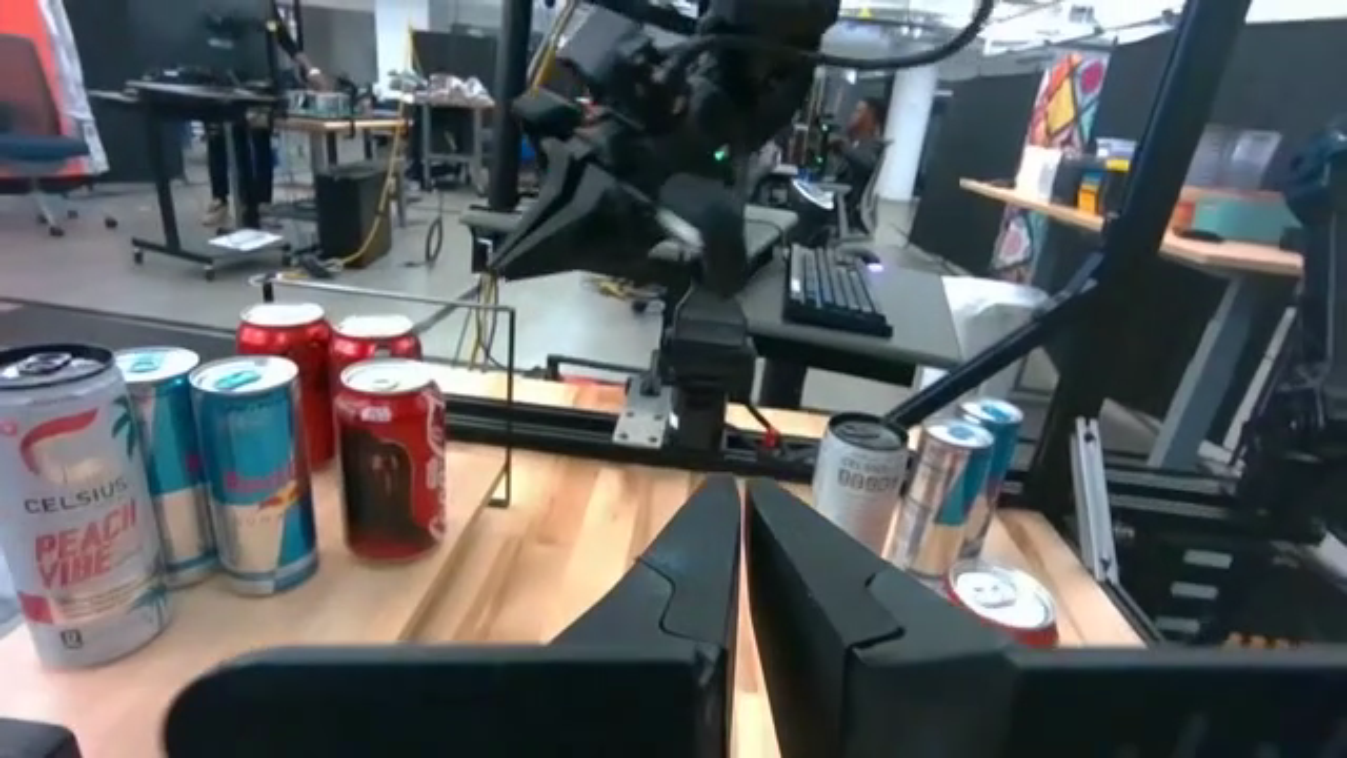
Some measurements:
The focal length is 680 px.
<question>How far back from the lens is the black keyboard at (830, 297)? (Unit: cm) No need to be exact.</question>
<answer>102 cm</answer>
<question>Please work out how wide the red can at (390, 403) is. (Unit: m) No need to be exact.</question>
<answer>0.06 m</answer>
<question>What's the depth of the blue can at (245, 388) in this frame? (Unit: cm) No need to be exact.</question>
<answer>36 cm</answer>
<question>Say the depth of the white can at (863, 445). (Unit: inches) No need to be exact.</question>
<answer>17 in</answer>
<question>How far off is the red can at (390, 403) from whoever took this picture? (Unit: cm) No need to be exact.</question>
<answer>40 cm</answer>
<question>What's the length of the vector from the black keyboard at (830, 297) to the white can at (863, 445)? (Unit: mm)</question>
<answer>612 mm</answer>
